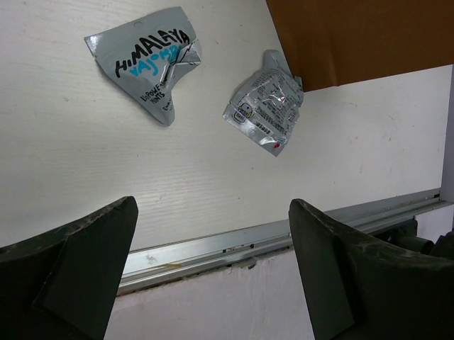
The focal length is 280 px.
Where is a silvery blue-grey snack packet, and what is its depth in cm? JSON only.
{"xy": [147, 53], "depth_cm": 22.5}
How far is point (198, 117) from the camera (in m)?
0.279
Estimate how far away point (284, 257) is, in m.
0.361
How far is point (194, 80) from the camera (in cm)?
27.1
